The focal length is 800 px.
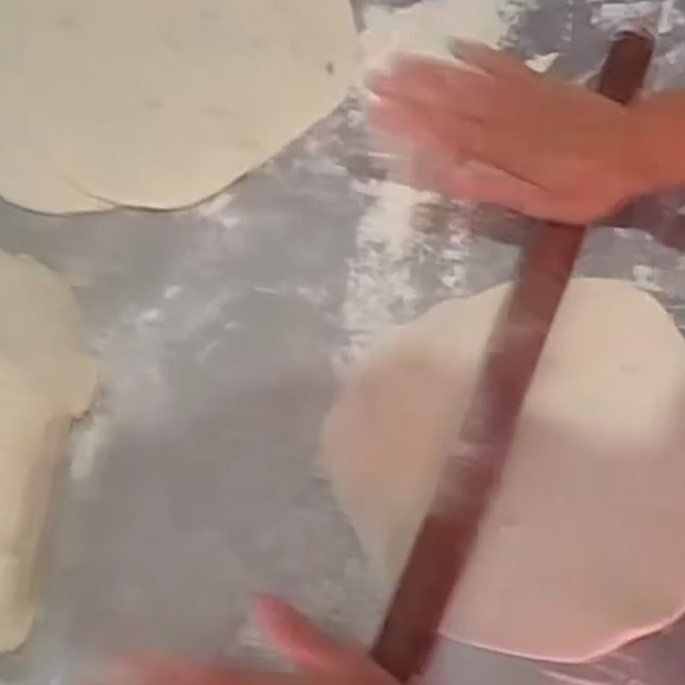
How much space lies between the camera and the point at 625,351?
45.8 centimetres

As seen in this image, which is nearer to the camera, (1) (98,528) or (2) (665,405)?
(2) (665,405)

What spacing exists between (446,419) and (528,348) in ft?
0.204

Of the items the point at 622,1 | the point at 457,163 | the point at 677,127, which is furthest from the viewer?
the point at 622,1

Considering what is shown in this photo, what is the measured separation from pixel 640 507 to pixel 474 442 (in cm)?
9.7

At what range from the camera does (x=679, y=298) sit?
474 millimetres

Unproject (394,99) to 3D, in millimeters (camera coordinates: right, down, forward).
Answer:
(33, -142, 477)

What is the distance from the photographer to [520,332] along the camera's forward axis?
1.478 ft

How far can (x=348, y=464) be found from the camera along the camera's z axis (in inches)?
18.07

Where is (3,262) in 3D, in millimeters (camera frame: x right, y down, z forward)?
(-198, -47, 540)

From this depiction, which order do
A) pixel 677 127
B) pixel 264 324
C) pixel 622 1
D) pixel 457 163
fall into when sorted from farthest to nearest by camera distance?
1. pixel 622 1
2. pixel 264 324
3. pixel 457 163
4. pixel 677 127

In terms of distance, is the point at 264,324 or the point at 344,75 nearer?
the point at 264,324

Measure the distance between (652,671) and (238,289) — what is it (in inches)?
13.07

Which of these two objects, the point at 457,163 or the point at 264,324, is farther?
the point at 264,324

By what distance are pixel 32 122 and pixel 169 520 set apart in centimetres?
28.4

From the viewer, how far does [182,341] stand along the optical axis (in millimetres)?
523

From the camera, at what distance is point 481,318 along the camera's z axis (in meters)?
0.485

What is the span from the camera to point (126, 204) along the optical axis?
556mm

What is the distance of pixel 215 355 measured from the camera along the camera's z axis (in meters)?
0.516

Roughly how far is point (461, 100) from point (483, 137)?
27mm

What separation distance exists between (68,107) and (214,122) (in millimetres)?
95

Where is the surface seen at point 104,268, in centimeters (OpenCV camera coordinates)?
(-14.3, -4.5, 54.7)

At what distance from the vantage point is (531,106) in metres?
0.462
